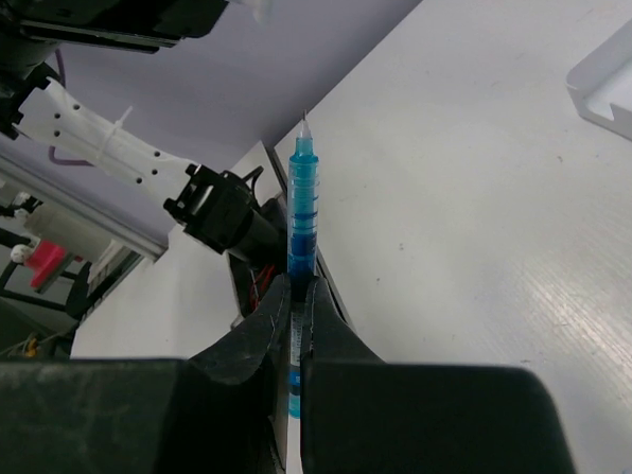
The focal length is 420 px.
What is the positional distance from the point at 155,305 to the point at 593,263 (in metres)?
0.66

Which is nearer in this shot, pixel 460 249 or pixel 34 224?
pixel 460 249

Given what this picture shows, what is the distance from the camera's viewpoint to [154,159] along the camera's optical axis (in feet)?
1.50

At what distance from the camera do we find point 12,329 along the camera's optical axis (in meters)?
2.38

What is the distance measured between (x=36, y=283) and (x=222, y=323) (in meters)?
1.08

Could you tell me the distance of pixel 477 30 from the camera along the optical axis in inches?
20.68

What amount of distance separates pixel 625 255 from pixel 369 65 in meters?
0.50

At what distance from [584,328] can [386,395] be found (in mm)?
302

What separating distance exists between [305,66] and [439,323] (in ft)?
1.78

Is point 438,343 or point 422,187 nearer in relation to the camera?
point 438,343

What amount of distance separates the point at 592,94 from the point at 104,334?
2.850 feet

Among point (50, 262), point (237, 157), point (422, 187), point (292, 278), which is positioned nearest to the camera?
point (292, 278)

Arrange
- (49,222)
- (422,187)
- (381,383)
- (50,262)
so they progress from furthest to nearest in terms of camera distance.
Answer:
1. (50,262)
2. (49,222)
3. (422,187)
4. (381,383)

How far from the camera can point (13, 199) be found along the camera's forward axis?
34.52 inches

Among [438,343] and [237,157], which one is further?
[237,157]

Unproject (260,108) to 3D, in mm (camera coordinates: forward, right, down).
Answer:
(747, -100, -231)

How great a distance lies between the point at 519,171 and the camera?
0.37 meters

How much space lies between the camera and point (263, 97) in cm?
73.7

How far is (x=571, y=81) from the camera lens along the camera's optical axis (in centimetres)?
34.9

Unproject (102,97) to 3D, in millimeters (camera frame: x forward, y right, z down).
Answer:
(668, -346, -227)

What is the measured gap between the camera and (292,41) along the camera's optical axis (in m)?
0.70

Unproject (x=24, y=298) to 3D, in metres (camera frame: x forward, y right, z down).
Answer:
(1.720, -1.212, 0.256)

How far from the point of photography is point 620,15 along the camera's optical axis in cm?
38.7
